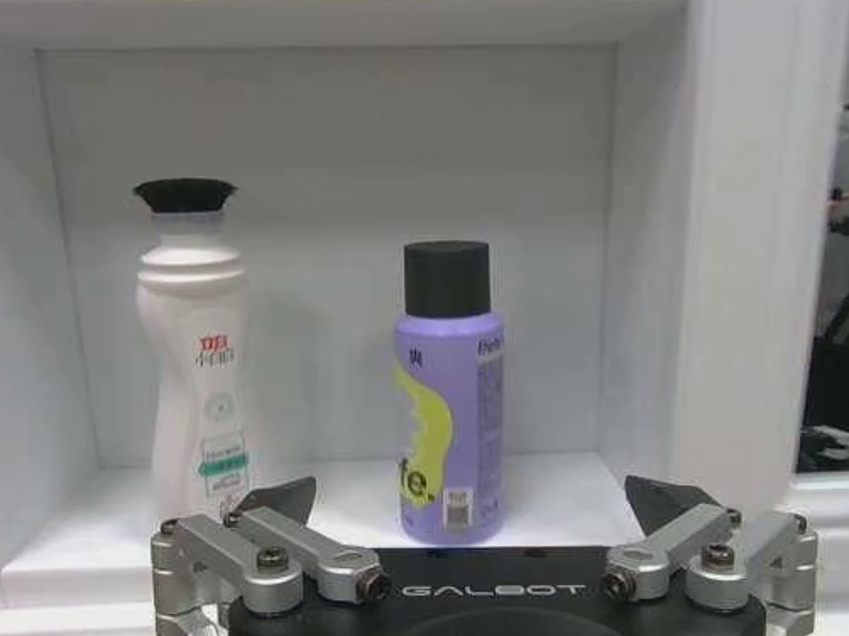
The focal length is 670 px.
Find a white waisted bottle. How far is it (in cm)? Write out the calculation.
Position in the image: (191, 278)
Opposite edges: (156, 350), (244, 347)
Apparent span = √((244 − 156)² + (350 − 347)²) = 88 px
Real span ≈ 3.2 cm
Depth = focal length × real span / apparent span = 670 × 3.2 / 88 = 24.4 cm
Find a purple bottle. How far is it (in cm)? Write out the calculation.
Position in the image: (447, 337)
Opposite edges: (406, 393), (501, 393)
Apparent span = 501 − 406 = 95 px
Real span ≈ 3.9 cm
Depth = focal length × real span / apparent span = 670 × 3.9 / 95 = 27.5 cm
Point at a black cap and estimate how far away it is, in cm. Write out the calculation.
Position in the image: (447, 276)
Opposite edges: (405, 279), (487, 279)
Apparent span = 487 − 405 = 82 px
Real span ≈ 3.3 cm
Depth = focal length × real span / apparent span = 670 × 3.3 / 82 = 27.0 cm
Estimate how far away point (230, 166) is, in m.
0.313
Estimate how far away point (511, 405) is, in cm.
34.6
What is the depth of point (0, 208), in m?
0.264
